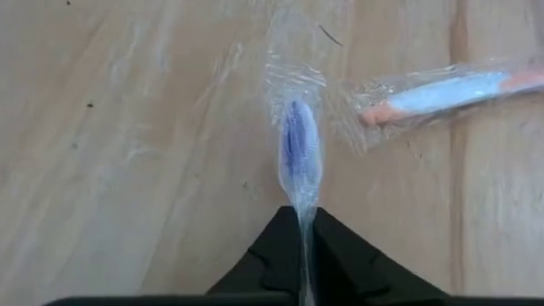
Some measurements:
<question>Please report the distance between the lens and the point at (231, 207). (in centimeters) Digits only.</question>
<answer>9.9</answer>
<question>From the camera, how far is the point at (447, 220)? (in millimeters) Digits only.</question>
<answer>118</answer>
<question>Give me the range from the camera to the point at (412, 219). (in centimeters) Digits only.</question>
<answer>11.5</answer>
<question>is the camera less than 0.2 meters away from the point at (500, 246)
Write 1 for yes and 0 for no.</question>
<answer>1</answer>
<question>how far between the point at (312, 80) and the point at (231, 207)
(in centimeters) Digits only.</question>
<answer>5.3</answer>
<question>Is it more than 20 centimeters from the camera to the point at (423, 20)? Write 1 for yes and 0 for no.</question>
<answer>0</answer>
